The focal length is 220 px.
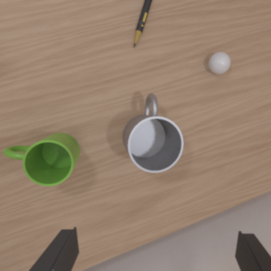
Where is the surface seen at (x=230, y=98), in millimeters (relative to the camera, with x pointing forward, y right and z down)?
(434, 197, -77)

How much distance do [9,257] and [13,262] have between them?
1.2 centimetres

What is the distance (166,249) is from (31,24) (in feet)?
1.817

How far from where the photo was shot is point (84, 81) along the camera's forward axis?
391mm

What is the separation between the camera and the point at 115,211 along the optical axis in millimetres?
428

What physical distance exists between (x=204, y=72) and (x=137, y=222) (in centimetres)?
32.9

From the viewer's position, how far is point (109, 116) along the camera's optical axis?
1.327 feet

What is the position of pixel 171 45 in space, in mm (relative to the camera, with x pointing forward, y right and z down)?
(404, 68, -169)

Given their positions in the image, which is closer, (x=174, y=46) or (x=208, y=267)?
(x=174, y=46)

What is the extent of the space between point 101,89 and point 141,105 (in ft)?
0.255

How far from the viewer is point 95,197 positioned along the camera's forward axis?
0.420m

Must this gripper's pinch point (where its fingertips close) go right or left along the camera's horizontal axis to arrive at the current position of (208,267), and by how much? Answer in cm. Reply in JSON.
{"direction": "right", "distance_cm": 14.3}

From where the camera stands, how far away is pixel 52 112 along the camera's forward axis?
1.280ft

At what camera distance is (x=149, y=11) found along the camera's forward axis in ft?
1.284

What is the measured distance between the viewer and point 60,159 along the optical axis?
39.8 cm

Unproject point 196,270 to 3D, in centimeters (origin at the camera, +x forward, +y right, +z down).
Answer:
(44.8, 12.9, 28.4)

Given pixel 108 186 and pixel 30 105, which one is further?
pixel 108 186

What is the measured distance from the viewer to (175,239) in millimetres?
560

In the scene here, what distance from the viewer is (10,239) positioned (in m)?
0.407

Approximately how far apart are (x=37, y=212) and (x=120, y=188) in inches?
5.98

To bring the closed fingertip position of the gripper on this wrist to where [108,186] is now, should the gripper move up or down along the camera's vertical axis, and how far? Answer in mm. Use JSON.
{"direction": "down", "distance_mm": 43}

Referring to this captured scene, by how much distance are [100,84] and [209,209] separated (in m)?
0.343

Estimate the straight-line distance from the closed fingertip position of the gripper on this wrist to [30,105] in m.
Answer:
0.348

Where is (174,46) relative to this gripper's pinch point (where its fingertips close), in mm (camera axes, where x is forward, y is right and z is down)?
(295, 62, -223)
